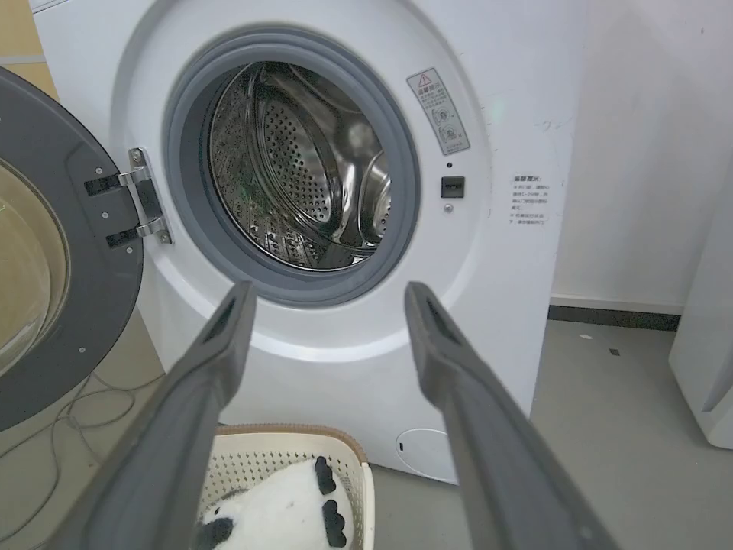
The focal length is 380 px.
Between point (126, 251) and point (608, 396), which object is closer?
point (126, 251)

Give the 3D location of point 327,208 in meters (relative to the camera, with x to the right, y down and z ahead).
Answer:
(-0.087, -0.149, 0.843)

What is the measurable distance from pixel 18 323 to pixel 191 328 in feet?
0.751

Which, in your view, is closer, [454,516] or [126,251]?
[126,251]

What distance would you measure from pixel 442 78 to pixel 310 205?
520 mm

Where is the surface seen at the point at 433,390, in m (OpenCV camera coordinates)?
(0.016, 0.027, 0.091)

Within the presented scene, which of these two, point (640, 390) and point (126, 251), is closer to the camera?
point (126, 251)

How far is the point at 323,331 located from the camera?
53.2cm

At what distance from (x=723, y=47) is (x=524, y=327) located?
2.102 ft

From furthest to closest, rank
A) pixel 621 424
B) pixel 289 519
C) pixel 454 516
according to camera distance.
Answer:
pixel 621 424 > pixel 454 516 > pixel 289 519

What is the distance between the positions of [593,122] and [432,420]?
0.632 m

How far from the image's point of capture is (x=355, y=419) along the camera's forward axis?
1.889 feet

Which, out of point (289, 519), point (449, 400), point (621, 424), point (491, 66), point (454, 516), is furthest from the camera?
point (621, 424)

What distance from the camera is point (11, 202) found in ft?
1.178

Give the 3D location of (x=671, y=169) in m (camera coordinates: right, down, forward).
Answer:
(0.569, -0.198, 0.746)

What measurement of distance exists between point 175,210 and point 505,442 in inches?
21.46

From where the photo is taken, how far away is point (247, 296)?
0.330ft

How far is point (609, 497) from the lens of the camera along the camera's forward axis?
0.585 meters

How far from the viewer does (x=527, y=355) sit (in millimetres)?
438

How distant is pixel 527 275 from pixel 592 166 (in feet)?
1.730

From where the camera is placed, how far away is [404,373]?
502mm

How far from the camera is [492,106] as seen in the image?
33.0cm

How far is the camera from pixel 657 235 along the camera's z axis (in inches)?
31.80
